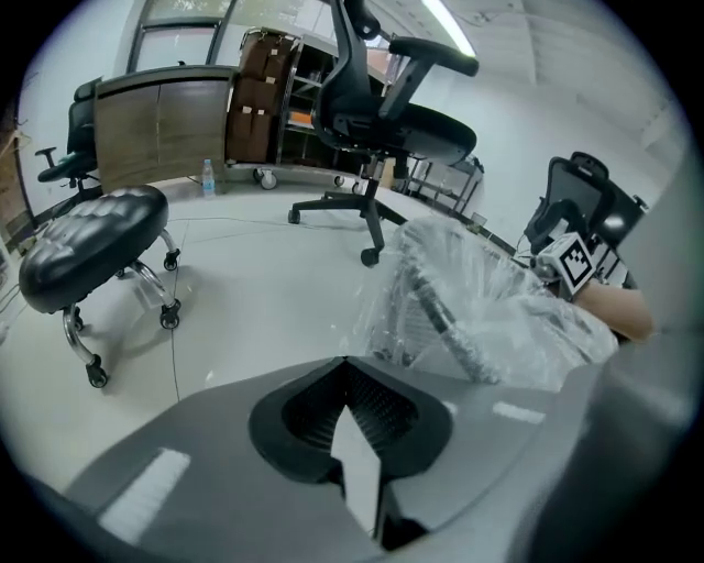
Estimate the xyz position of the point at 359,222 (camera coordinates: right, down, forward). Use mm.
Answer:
(67, -316, 890)

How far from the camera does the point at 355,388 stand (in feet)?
0.31

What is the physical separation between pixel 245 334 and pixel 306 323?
0.12 metres

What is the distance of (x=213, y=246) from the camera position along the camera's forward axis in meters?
0.45

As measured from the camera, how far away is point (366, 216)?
651 millimetres

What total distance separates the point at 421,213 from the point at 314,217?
1.47 m

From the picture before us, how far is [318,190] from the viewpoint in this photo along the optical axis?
1.29 m

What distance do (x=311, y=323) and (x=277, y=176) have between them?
1454mm

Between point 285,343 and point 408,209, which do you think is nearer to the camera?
point 285,343

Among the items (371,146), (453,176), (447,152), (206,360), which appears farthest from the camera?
(453,176)

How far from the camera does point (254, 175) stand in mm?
1110

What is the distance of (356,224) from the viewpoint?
859 millimetres

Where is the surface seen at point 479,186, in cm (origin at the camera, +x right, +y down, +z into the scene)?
(202.3, -143.5, 195.5)

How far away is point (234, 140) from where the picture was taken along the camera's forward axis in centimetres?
68.9

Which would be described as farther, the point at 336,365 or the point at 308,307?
the point at 308,307

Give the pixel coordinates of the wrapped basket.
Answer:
(440, 312)

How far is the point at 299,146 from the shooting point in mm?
1231

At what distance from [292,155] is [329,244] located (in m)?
1.25
